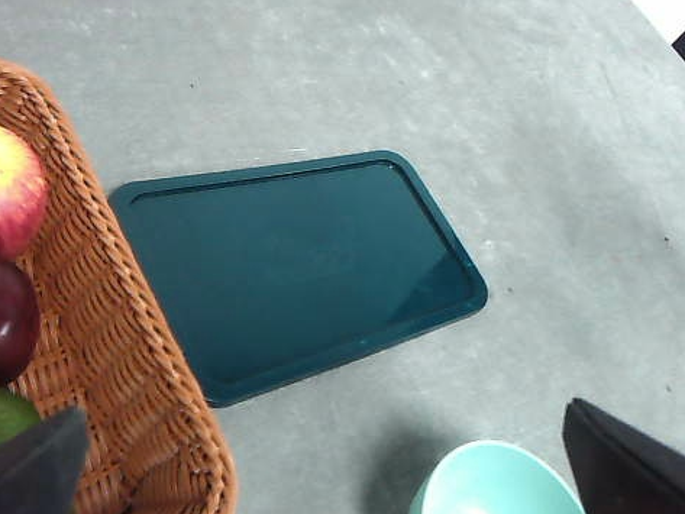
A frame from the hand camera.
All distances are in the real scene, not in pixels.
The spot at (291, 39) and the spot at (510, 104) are 25.6 cm apart.
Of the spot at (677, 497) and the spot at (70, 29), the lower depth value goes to the spot at (677, 497).
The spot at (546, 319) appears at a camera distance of 55.6 cm.
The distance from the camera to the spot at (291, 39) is 61.4 cm.
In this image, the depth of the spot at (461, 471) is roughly 40.1 cm.
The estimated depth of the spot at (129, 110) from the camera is 48.0 cm.
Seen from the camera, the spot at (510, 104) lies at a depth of 72.1 cm.
